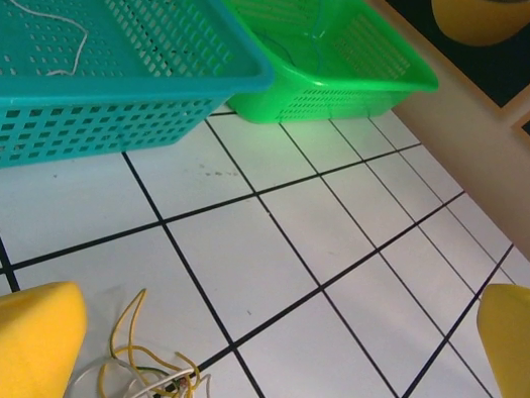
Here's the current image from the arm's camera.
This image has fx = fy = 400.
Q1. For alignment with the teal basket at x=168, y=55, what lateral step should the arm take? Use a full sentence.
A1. The sideways correction needed to align the end effector with the teal basket at x=168, y=55 is 100mm left.

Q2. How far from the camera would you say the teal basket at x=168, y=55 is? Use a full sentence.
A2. In this image, the depth of the teal basket at x=168, y=55 is roughly 363mm.

